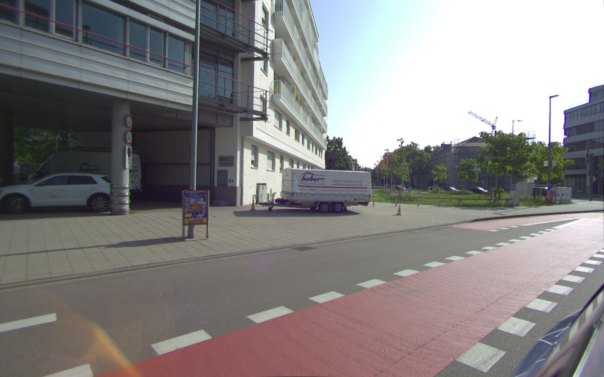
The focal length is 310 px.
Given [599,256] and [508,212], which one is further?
[508,212]

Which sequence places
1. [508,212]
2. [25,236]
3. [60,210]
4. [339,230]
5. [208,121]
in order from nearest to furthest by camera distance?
[25,236]
[339,230]
[60,210]
[208,121]
[508,212]

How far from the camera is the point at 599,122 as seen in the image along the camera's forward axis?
68127 mm

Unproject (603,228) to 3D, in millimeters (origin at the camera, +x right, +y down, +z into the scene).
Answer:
(11720, 1610, 11988)

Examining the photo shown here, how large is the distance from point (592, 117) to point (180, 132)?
90001 mm

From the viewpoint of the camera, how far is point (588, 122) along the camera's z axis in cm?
7179

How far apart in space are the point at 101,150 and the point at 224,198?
22.5 feet

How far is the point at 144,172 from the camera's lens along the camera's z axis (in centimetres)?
1909

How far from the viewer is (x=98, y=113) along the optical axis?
580 inches

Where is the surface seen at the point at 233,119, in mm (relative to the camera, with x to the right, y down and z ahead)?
(-3624, -3544, 17496)

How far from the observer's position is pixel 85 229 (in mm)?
8769

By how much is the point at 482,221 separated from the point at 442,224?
2605 millimetres

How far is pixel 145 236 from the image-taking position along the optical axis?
8.26m

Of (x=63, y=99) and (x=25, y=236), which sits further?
(x=63, y=99)

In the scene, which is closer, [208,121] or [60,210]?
[60,210]

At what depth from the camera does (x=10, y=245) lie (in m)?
6.80

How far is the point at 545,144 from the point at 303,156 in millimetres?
23733

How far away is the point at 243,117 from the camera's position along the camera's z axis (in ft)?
57.8

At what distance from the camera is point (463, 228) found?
1175 centimetres

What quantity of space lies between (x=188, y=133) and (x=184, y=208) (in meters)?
11.3

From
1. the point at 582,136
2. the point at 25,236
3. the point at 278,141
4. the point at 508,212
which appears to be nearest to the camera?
the point at 25,236

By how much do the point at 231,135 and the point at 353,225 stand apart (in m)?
9.31

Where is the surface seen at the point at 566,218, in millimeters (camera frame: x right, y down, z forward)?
(13666, 1628, 15871)
